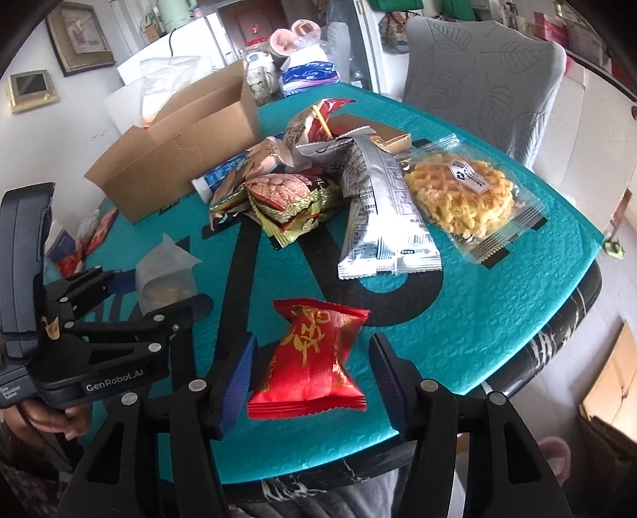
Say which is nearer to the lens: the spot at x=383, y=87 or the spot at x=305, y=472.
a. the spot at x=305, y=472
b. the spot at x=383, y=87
a. the spot at x=305, y=472
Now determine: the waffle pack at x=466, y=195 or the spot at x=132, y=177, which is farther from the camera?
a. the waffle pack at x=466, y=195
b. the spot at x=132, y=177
b. the spot at x=132, y=177
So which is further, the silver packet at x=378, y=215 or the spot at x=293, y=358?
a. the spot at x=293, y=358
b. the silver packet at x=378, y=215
b. the silver packet at x=378, y=215
